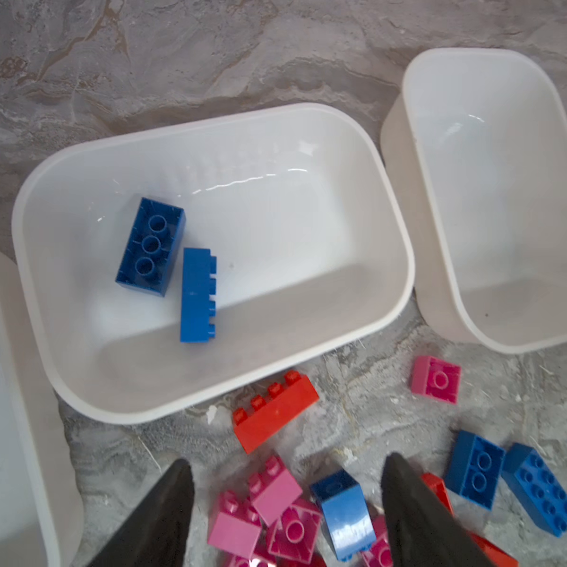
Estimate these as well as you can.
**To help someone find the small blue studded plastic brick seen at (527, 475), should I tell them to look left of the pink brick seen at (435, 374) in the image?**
No

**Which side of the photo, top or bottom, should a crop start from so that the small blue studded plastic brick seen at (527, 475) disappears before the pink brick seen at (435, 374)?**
Bottom

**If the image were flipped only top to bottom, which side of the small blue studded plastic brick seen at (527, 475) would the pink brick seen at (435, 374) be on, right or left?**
Left

